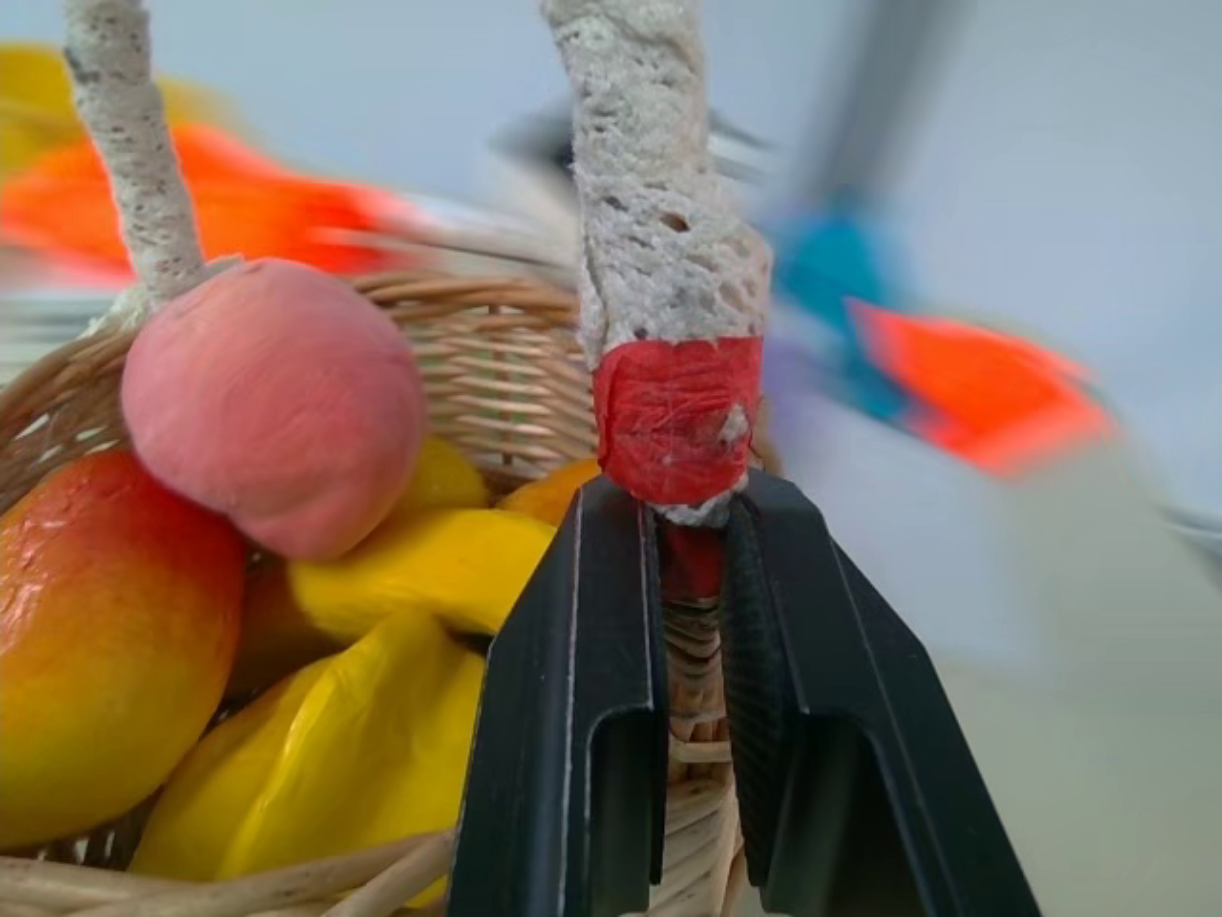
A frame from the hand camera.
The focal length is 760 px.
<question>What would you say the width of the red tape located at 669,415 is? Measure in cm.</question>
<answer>1.6 cm.</answer>
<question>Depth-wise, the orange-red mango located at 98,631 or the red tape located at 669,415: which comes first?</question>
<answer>The red tape.</answer>
